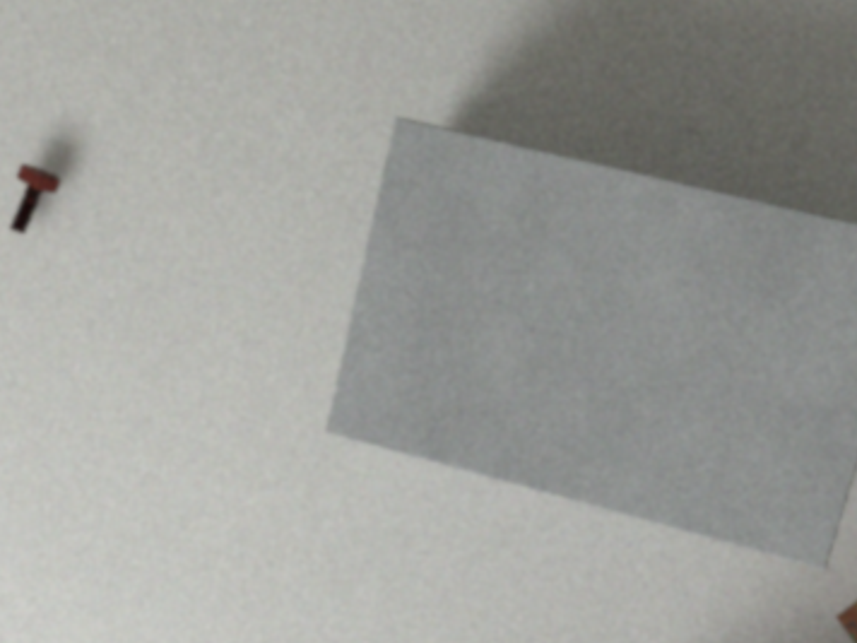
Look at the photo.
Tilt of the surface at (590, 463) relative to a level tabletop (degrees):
0 deg
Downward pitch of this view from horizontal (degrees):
78 deg
